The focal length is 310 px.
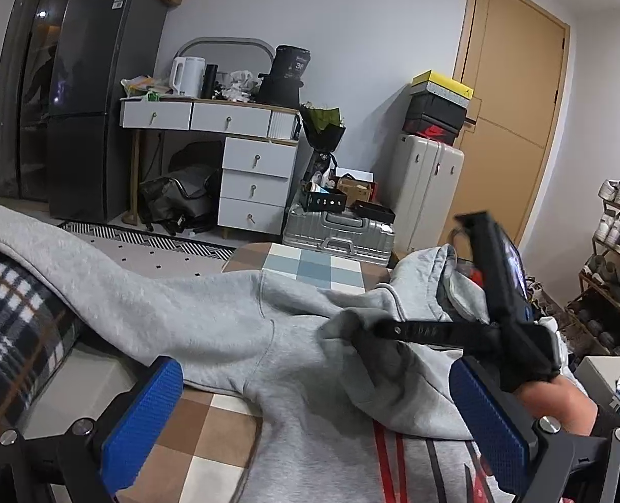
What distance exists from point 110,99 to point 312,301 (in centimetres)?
154.6

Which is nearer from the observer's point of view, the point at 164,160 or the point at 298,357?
the point at 298,357

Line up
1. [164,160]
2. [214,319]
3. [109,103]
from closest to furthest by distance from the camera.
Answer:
[214,319]
[109,103]
[164,160]

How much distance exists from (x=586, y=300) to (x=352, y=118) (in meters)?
1.67

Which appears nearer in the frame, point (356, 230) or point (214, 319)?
point (214, 319)

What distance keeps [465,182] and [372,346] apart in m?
1.92

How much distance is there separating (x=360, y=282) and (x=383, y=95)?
1.50 meters

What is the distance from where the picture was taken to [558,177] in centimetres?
170.0

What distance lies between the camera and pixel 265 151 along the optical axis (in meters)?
1.37

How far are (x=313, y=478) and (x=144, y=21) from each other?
78.44 inches

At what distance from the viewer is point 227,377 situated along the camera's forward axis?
0.29 metres

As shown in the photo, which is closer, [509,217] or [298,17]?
[298,17]

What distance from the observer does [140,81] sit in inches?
52.31

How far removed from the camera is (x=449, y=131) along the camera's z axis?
1408mm

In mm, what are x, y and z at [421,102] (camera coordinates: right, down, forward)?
(564, -767, 1428)

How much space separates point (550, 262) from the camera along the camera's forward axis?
5.610 feet

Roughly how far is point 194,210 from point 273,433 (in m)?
1.43

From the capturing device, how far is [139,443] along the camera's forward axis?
71 millimetres

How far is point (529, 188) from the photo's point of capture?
186.5 centimetres

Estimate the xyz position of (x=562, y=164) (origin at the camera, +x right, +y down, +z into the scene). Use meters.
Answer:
(1.770, -0.645, 1.657)

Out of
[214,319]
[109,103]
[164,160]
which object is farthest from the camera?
[164,160]

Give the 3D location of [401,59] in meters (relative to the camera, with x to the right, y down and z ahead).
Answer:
(0.526, -1.129, 1.564)

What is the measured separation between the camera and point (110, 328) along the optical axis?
208mm
